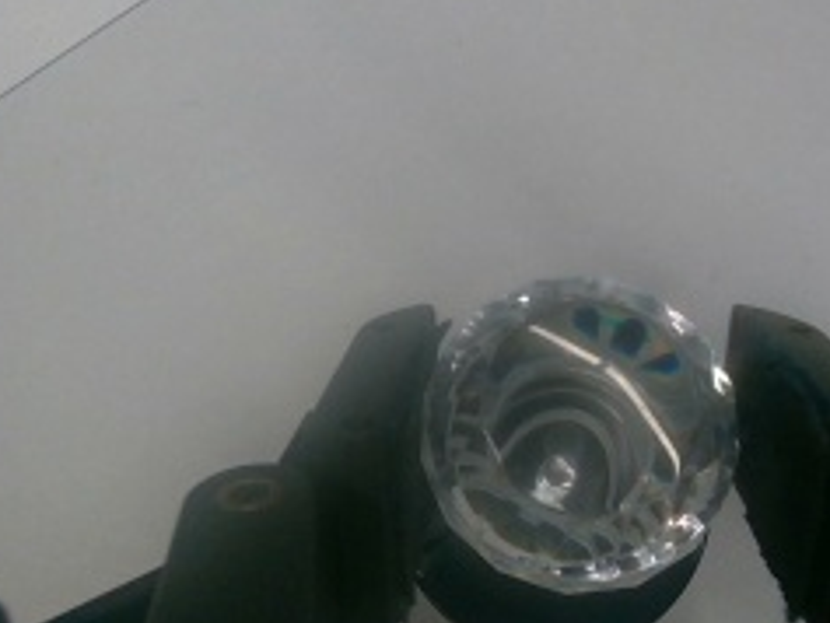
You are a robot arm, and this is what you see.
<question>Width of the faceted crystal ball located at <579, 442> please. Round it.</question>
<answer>Looks like 4 centimetres.</answer>
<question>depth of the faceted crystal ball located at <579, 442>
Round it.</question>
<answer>It's about 9 centimetres away.</answer>
